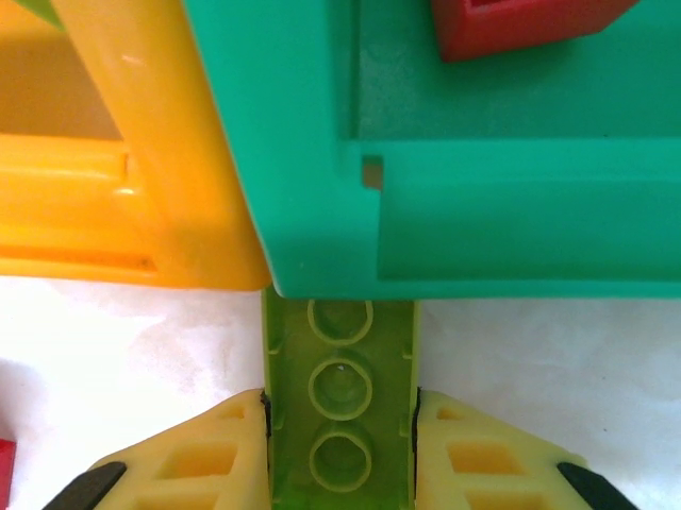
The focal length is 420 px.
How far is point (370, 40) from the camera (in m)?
0.09
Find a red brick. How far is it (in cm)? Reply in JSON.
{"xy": [521, 27], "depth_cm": 7.4}
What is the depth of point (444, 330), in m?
0.10
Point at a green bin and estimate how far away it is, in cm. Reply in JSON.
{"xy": [319, 159], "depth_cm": 4.2}
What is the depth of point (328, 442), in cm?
8.7
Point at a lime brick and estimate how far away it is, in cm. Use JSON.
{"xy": [341, 372], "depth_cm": 8.6}
